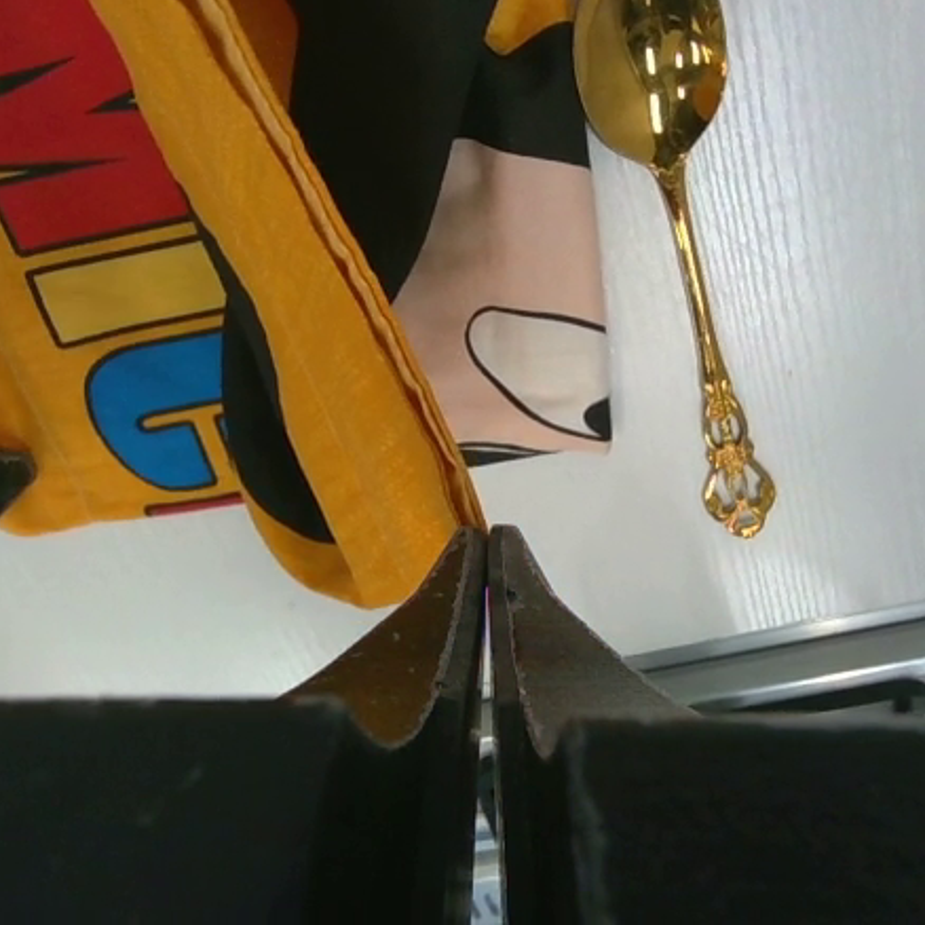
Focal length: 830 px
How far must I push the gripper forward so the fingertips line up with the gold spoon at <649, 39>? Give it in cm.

13.1cm.

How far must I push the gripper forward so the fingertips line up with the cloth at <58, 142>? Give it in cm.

14.5cm.

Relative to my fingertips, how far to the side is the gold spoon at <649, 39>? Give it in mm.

Right 41mm.

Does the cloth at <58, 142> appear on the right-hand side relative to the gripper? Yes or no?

No.

